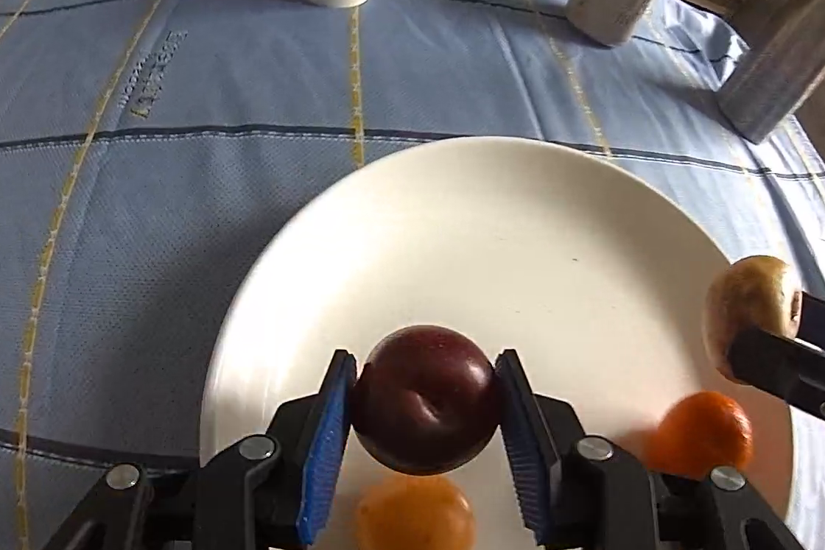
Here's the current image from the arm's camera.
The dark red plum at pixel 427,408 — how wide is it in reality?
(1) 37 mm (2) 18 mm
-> 1
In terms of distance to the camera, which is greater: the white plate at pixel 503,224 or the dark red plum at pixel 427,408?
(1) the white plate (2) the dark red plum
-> 1
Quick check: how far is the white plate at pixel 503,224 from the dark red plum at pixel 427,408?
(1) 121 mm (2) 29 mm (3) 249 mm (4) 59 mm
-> 1
